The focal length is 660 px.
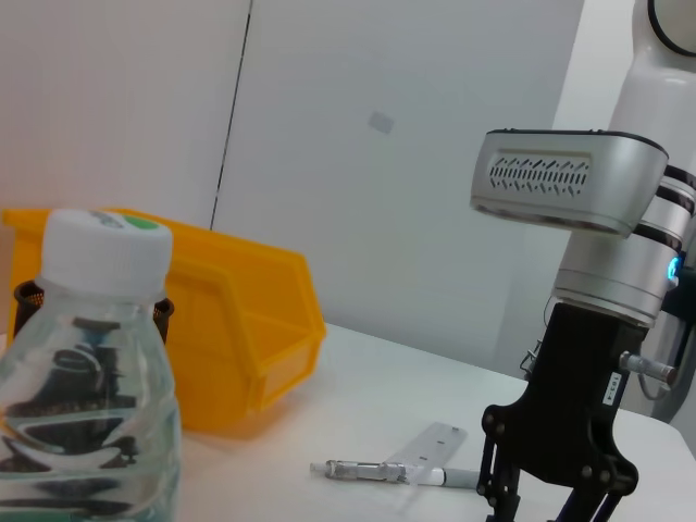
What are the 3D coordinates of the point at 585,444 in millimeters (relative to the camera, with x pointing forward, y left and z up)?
(344, -126, -93)

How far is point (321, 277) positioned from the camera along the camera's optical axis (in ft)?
2.830

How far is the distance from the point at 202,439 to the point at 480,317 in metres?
0.456

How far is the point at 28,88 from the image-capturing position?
53.1cm

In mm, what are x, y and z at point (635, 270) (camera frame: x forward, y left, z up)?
(349, -154, -3)

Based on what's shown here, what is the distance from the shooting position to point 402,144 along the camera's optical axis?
82.6 cm

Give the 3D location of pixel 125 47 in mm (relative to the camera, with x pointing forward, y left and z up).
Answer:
(636, 205, 207)

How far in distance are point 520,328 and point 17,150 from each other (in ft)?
6.437

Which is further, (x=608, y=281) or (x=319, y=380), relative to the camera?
(x=319, y=380)

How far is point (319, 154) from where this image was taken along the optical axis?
85.4cm

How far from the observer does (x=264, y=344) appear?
54.4 centimetres

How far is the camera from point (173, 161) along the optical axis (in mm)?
767

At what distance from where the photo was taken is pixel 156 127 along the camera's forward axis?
717 mm

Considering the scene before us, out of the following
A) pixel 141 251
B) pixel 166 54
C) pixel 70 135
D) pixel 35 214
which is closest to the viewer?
pixel 141 251

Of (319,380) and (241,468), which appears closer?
(241,468)

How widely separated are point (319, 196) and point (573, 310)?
1.747 feet

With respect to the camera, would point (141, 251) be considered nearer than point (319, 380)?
Yes

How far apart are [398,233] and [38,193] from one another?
16.70 inches

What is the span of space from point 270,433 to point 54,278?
0.337m

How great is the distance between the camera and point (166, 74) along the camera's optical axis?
0.715m

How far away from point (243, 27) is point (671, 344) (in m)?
1.527

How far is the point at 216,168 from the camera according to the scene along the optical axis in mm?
879

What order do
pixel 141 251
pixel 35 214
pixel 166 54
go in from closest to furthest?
pixel 141 251 < pixel 35 214 < pixel 166 54
